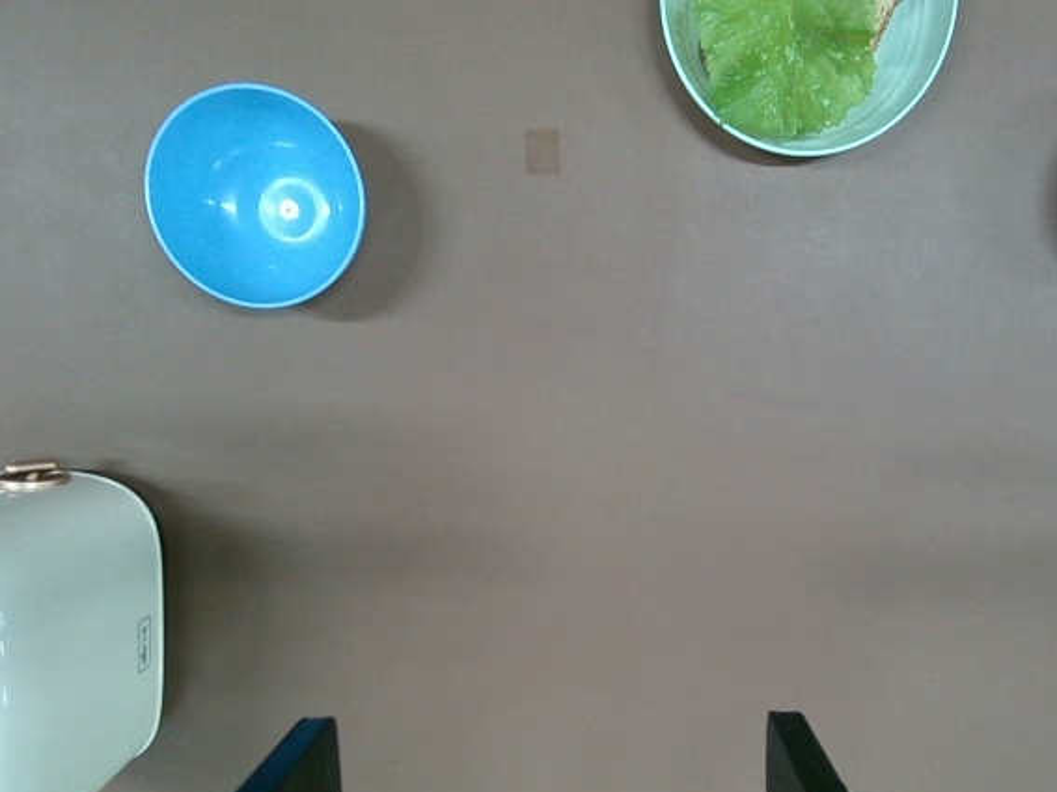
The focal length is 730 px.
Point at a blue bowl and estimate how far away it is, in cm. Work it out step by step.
Position in the image: (254, 187)
Opposite edges: (255, 84), (255, 306)
Size in pixels = 306 − 84 = 222 px
Physical size ≈ 13.4 cm
Distance from the camera = focal length × physical size ÷ size in pixels = 730 × 13.4 ÷ 222 = 44.1 cm
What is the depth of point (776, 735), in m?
0.140
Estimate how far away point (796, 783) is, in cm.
12.2
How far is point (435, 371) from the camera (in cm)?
53.0
